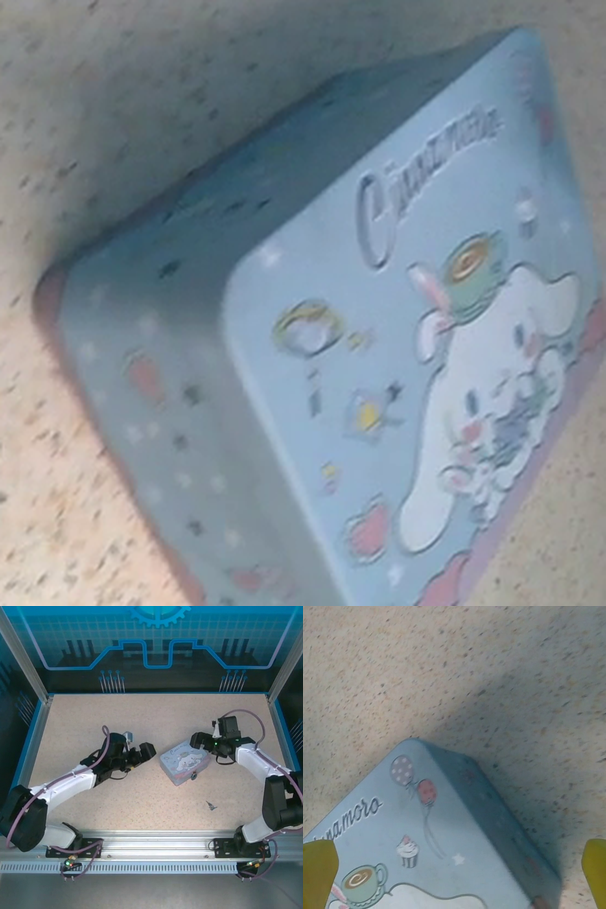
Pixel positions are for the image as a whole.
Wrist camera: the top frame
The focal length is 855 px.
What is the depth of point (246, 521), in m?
0.205
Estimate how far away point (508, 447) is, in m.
0.260
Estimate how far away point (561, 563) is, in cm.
45.4
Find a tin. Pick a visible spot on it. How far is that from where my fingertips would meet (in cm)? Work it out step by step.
Where the fingertips would meet: pixel (289, 584), depth ≈ 9.3 cm
Tin: pixel (344, 364), depth ≈ 20.2 cm
Forward = object depth - fingertip depth = 20.2 - 9.3 = 10.9 cm
Right of the fingertips ≈ 1.5 cm
Down from the fingertips ≈ -1.3 cm
Total distance = √(forward² + right² + down²) = √(10.9² + 1.5² + (-1.3)²) = 11.1 cm
